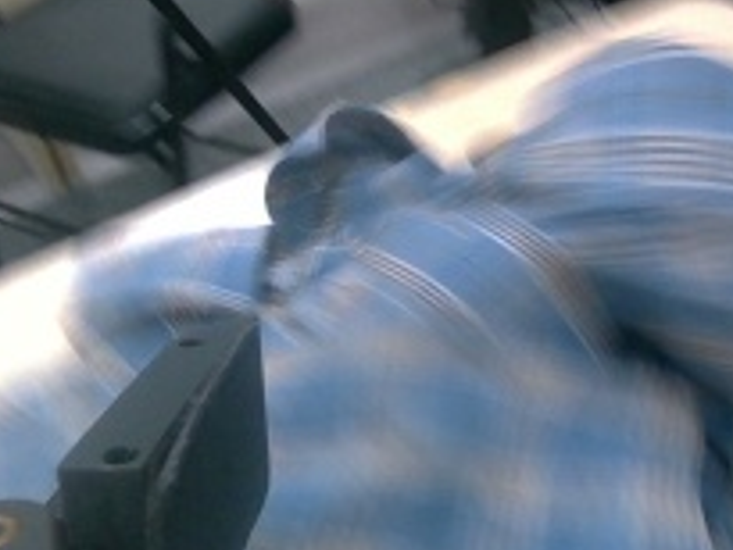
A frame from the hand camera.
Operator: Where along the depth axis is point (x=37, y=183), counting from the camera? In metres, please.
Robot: About 1.562m
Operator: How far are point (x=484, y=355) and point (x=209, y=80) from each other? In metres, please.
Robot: About 0.839m
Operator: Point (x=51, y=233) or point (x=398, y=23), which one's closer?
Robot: Point (x=51, y=233)
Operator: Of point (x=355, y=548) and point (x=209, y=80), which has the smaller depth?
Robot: Point (x=355, y=548)
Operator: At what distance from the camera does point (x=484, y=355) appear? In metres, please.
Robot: About 0.223m
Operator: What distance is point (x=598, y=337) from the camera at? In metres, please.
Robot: About 0.231m
